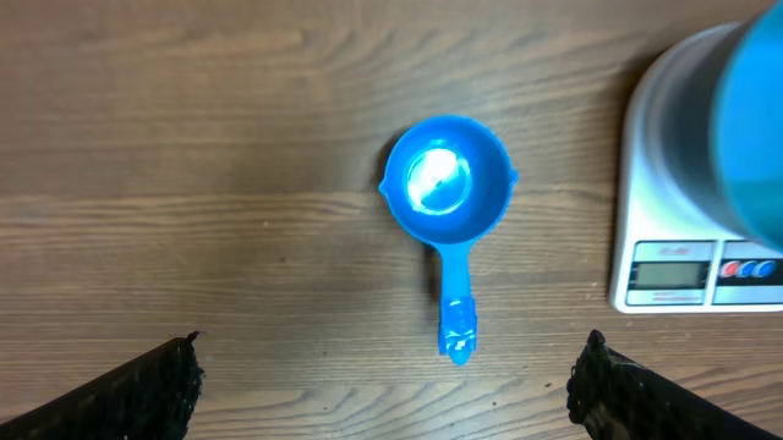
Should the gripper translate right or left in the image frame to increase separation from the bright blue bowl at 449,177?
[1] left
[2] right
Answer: 1
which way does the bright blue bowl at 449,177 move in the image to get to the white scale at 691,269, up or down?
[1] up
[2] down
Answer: 2
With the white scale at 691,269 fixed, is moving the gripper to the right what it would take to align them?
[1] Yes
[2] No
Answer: 1
